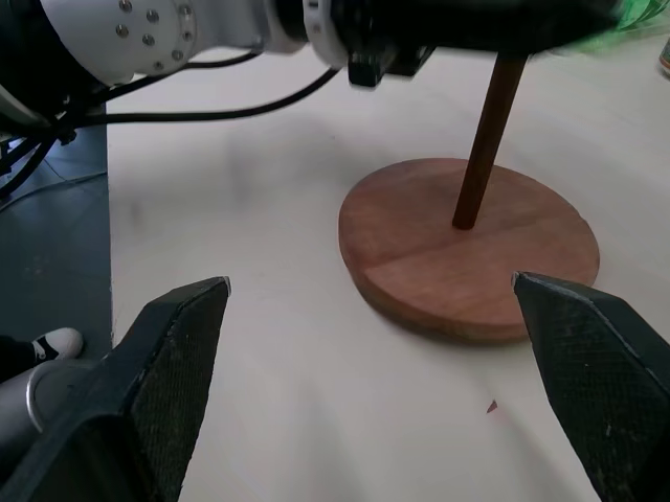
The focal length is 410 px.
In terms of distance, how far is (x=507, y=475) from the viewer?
166 millimetres

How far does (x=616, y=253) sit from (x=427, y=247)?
4.40 inches

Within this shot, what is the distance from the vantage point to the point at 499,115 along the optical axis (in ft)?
0.59

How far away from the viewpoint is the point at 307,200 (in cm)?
28.4

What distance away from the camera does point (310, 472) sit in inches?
6.81

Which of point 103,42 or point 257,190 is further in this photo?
point 257,190

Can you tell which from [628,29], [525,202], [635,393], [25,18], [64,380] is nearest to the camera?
[635,393]

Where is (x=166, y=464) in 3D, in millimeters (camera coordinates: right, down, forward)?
(-26, 35, 66)

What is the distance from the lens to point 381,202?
0.850 feet

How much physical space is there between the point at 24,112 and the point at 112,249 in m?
0.09

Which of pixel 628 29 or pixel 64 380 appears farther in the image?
pixel 628 29

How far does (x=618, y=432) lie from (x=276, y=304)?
0.593 ft

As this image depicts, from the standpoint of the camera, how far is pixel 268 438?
0.18m

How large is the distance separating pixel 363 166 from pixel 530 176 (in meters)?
0.12

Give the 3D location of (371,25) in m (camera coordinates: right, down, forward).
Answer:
(0.019, -0.100, 0.182)

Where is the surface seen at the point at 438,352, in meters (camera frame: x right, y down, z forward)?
(0.054, 0.051, 0.204)

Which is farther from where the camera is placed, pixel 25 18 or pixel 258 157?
pixel 258 157

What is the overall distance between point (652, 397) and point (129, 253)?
27.0 centimetres

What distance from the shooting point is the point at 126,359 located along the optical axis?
6.3 cm

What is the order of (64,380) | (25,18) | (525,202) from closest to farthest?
(25,18), (525,202), (64,380)

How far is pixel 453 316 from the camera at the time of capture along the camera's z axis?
0.668 feet

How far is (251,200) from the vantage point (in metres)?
0.29

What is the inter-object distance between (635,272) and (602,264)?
17 mm
